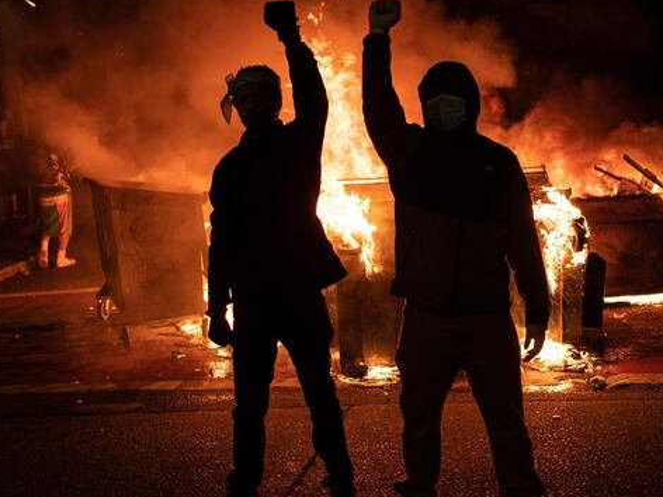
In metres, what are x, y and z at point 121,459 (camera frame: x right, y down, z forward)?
(-1.07, 1.08, 4.92)

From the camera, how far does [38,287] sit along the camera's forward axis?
1072 centimetres

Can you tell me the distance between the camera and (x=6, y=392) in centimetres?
642

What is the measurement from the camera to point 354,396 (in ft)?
19.3

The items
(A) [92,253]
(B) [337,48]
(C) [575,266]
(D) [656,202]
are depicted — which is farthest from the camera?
(A) [92,253]

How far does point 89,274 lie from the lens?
11.3 m

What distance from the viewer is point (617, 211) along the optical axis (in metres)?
8.27

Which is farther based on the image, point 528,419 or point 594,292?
point 594,292

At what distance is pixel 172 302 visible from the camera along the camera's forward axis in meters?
7.67

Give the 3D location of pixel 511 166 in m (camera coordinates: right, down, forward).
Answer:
(0.71, -0.32, 3.69)

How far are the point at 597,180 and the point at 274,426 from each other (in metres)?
6.72

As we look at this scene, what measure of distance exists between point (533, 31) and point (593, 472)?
1153 cm

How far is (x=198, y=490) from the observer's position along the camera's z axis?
175 inches

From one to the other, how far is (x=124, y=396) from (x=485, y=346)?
323cm

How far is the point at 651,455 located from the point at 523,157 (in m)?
7.27

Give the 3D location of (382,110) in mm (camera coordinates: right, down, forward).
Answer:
(198, -533, 3647)

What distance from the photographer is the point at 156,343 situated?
7744mm

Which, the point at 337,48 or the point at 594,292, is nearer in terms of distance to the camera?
the point at 594,292

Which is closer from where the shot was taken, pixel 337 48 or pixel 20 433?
pixel 20 433

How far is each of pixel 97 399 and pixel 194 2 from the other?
639 centimetres

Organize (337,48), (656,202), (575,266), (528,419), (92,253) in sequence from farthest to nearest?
(92,253) → (337,48) → (656,202) → (575,266) → (528,419)

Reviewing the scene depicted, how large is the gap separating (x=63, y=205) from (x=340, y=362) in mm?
6064

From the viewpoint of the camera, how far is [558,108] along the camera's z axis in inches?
493
